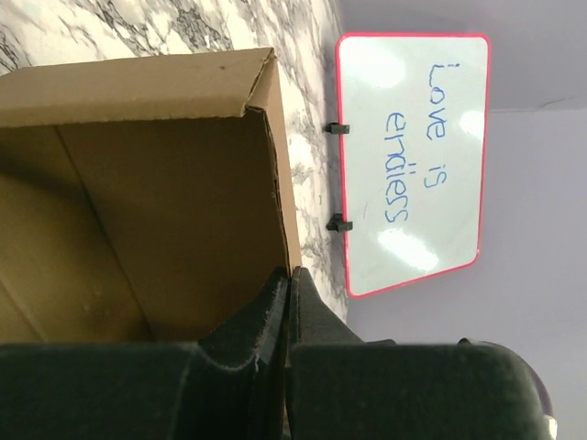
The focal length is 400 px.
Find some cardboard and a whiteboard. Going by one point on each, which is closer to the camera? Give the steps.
Cardboard: at (107, 233), depth ~ 18.5 cm
Whiteboard: at (413, 77), depth ~ 62.3 cm
Comparison: 18.5 < 62.3
Closer: cardboard
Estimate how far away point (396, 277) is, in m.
0.707
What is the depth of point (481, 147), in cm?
71.5
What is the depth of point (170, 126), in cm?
15.7
